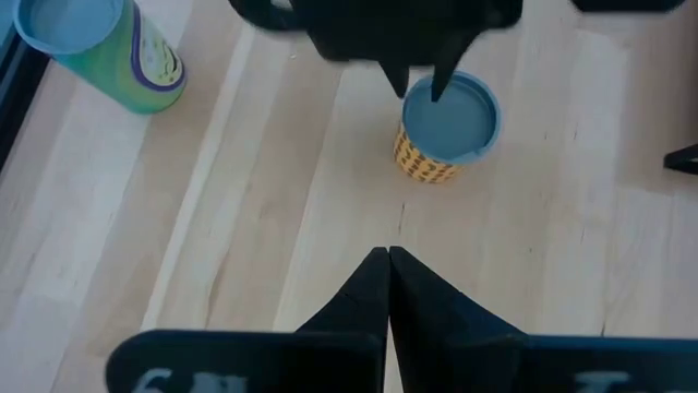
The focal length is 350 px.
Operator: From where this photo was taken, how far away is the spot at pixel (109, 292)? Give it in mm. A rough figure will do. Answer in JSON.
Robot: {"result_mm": 262}
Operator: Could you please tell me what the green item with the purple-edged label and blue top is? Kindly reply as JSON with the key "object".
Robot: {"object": "can with a lid"}
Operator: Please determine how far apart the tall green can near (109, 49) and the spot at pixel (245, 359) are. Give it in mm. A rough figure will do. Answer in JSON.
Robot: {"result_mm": 255}
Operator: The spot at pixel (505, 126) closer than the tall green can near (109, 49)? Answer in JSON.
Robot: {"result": false}
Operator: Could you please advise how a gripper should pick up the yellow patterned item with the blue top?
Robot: Grip it gently around its sides
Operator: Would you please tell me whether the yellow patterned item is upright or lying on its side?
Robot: Upright
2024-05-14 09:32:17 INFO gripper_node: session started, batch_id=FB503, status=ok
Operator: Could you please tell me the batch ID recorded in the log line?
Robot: FB503
